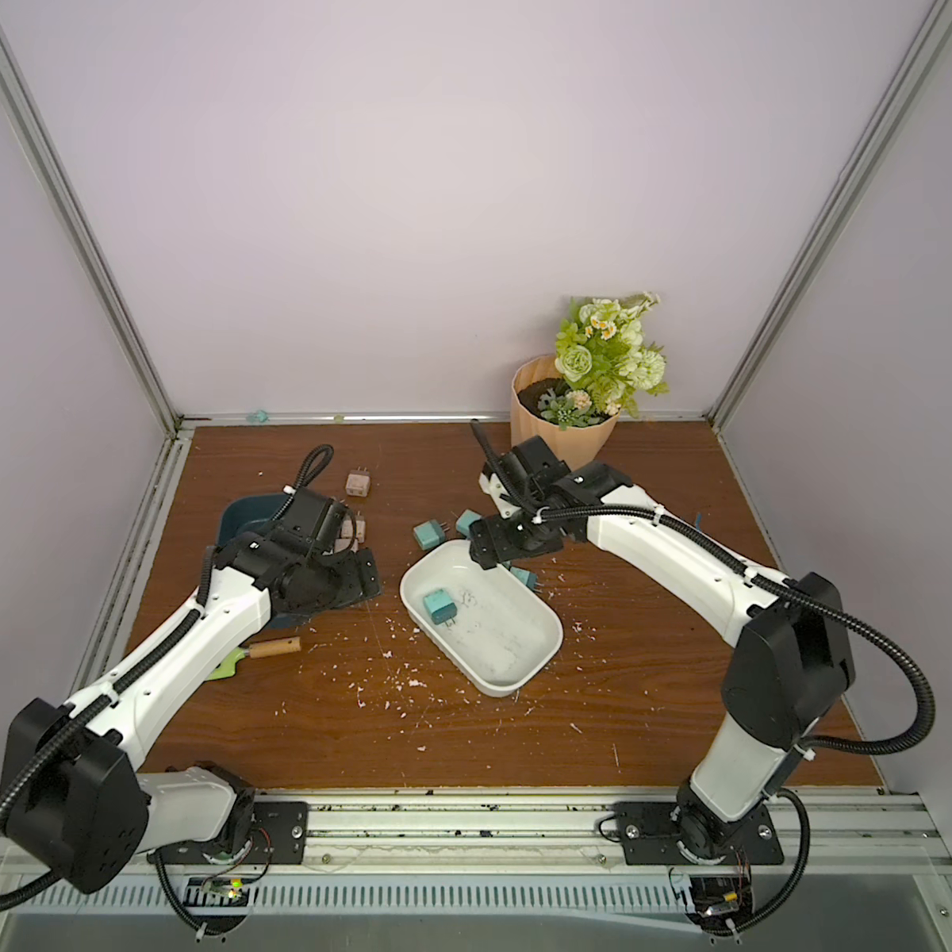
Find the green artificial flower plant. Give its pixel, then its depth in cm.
(604, 363), 93.4 cm
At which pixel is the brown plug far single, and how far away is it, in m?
(357, 481), 1.100 m
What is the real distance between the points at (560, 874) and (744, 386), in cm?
93.9
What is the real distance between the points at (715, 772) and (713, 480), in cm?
66.5
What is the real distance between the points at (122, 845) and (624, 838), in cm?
61.0
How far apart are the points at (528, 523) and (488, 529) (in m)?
0.072
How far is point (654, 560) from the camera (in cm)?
54.8
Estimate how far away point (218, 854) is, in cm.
68.6
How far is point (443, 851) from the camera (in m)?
0.739
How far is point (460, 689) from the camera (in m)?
0.866
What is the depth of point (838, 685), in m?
0.488
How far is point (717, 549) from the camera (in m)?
0.524
